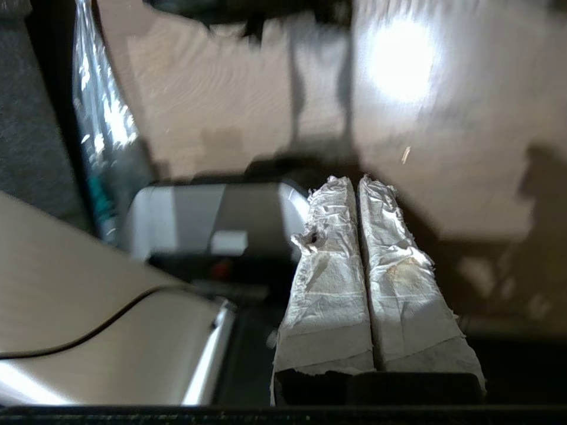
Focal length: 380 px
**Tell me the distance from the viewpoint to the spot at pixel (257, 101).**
About 72.4 cm.

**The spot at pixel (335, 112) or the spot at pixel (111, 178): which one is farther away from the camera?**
Looks like the spot at pixel (111, 178).

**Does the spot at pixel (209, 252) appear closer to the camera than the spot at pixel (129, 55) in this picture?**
Yes

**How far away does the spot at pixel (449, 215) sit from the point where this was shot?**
About 62.9 cm.

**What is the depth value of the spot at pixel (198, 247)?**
I'd say 56.2 cm.

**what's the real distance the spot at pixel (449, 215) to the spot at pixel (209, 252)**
Just about 39.8 cm.

